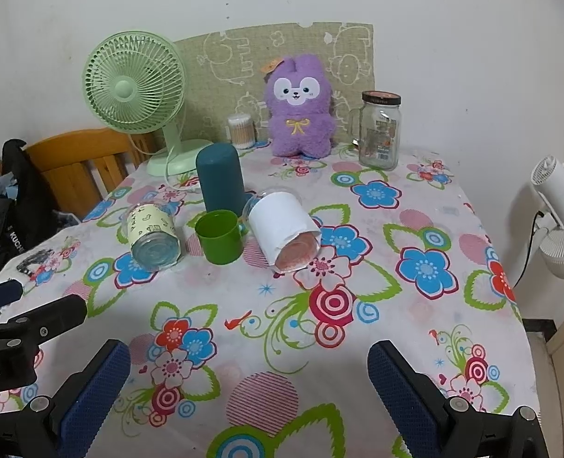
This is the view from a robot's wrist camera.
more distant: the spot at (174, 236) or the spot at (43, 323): The spot at (174, 236)
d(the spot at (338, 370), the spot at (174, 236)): 0.235 m
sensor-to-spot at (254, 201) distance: 0.448 m
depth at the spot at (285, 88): 0.524 m
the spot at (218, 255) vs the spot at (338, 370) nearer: The spot at (338, 370)
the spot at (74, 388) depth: 0.061 m
